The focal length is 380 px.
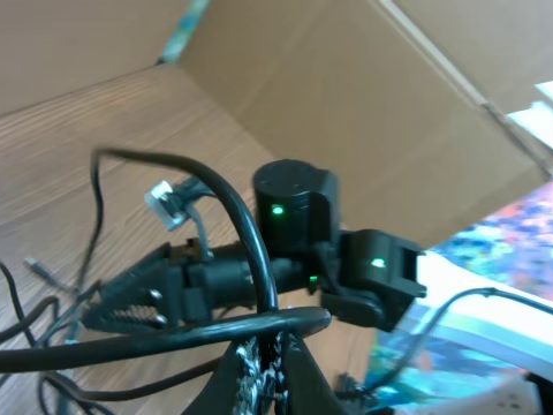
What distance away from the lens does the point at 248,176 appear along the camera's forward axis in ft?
2.929

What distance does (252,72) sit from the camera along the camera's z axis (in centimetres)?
91.4

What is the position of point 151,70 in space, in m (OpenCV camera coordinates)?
(-0.302, -0.329, 0.899)

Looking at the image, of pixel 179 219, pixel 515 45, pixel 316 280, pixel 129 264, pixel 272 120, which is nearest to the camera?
pixel 179 219

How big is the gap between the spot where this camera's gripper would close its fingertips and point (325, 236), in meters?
0.227

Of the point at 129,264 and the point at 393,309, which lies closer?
the point at 393,309

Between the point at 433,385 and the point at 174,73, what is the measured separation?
1170 millimetres

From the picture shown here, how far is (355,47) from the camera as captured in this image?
31.59 inches

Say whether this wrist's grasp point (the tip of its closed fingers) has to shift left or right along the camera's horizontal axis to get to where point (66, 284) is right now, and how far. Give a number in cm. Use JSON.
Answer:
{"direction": "left", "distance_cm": 29.2}

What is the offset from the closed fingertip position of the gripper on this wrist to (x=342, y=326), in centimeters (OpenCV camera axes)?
(14.1, 21.8, 69.3)

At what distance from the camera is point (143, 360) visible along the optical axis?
20.58 inches

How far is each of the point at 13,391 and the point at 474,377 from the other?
1110mm

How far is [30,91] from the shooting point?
0.617 metres

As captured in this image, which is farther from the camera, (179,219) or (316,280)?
(316,280)

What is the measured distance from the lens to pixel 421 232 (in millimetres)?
968

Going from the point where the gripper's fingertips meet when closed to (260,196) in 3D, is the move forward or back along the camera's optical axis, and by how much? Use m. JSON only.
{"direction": "forward", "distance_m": 0.206}

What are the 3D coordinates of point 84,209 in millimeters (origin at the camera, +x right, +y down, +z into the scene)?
(-309, 3, 598)

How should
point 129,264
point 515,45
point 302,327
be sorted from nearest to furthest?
point 302,327, point 129,264, point 515,45

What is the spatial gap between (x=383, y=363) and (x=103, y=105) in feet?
3.521

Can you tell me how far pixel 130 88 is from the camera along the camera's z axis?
0.823m

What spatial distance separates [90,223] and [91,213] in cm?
1.7

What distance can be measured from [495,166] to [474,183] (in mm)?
59

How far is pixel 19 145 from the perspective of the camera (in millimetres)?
591

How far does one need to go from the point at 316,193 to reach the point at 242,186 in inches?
22.80

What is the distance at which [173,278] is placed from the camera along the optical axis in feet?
0.960

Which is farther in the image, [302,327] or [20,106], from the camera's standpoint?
[20,106]

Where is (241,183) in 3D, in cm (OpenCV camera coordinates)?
(-8.1, -5.4, 86.4)
